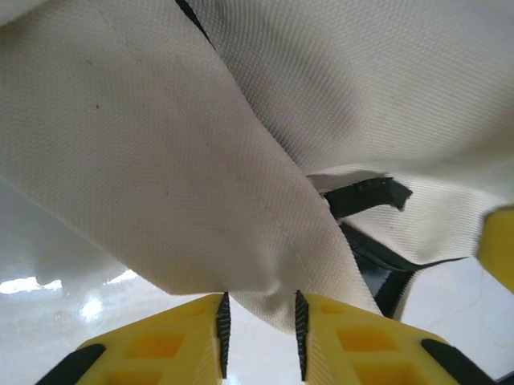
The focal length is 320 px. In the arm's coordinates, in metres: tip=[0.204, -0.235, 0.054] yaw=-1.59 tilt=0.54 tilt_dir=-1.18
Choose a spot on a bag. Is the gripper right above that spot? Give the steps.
Bag: pixel (161, 160)
Going straight down, the gripper lands at: (252, 298)
Offset right in the image ≈ -0.022 m
Offset up in the image ≈ 0.045 m
Image right, in the arm's axes = (cos(yaw), sin(yaw)) = (cos(-1.59), sin(-1.59)) = (-0.019, -1.000)
Image up, in the arm's axes = (-sin(yaw), cos(yaw)) = (1.000, -0.019)
Move = offset right × image right + offset up × image up = -0.022 × (-0.019, -1.000) + 0.045 × (1.000, -0.019) = (0.045, 0.021) m
Goal = tip + move = (0.204, -0.235) + (0.045, 0.021) = (0.249, -0.214) m
Distance to move = √(0.045² + 0.021²) = 0.050 m
Lined up (within 0.02 m)? 0.050 ≥ 0.02, so no
